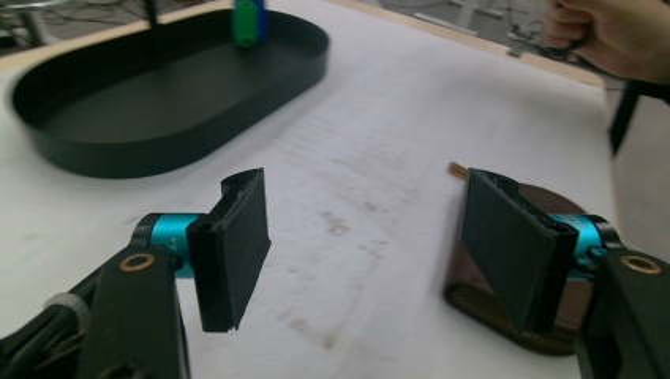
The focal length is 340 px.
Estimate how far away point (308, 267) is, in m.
0.196
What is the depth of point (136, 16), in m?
1.973
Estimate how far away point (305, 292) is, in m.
0.184
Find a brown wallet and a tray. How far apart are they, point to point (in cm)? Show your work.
Brown wallet: at (468, 294), depth ≈ 17.4 cm
Tray: at (133, 105), depth ≈ 28.7 cm
Gap in the image plane ≈ 26.8 cm
Depth gap = 28.7 − 17.4 = 11.3 cm
Straight-line distance = √(gap in the image plane² + depth gap²) = √(26.8² + 11.3²) = 29.1 cm
